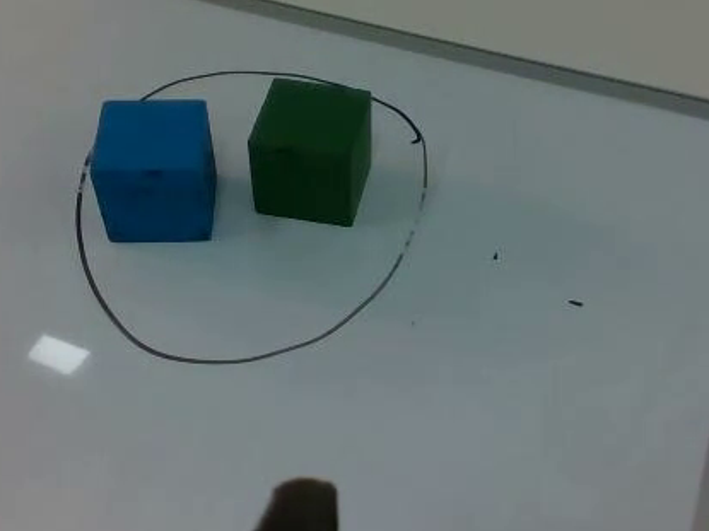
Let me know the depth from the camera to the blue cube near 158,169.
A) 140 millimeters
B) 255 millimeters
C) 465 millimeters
C
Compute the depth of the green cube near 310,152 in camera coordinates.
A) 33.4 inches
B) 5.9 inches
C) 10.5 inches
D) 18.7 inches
D
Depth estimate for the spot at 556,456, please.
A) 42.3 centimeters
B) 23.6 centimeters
A
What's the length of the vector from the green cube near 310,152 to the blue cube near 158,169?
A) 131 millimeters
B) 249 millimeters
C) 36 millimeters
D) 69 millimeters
D
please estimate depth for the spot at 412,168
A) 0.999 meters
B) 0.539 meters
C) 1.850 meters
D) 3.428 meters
B
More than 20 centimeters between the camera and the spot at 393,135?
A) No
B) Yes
B
